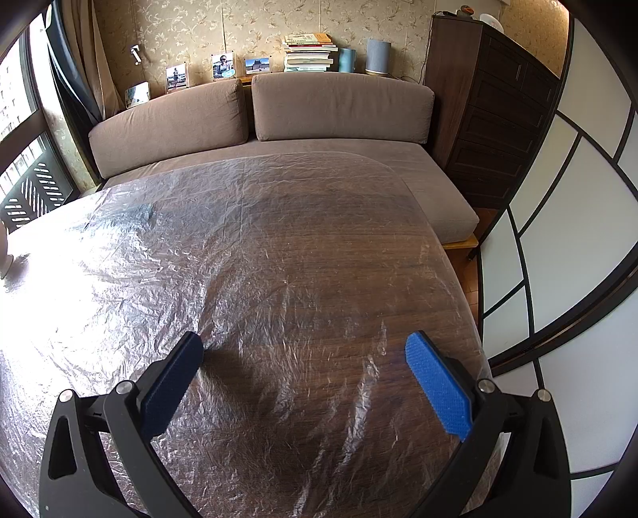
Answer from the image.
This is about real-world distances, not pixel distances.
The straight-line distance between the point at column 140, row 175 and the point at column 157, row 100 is 401 mm.
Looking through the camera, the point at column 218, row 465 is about 76 mm away.
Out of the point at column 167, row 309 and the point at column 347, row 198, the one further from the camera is the point at column 347, row 198.
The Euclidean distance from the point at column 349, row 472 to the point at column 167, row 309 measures 123 mm.
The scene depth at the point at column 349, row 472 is 75 mm.
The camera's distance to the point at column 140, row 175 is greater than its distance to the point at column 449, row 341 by 879 mm.
